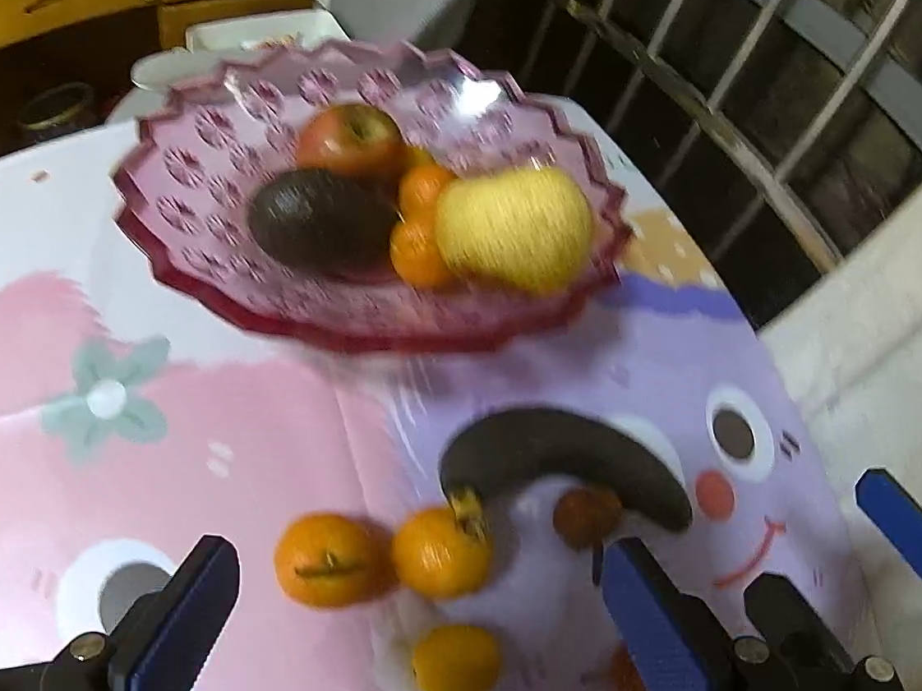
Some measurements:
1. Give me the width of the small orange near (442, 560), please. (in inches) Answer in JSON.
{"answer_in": 1.5}
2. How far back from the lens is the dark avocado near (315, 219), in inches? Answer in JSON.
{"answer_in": 9.0}
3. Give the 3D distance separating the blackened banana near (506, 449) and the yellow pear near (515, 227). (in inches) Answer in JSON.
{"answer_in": 3.6}
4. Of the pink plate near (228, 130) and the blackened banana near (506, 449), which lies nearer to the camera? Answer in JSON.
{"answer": "blackened banana"}
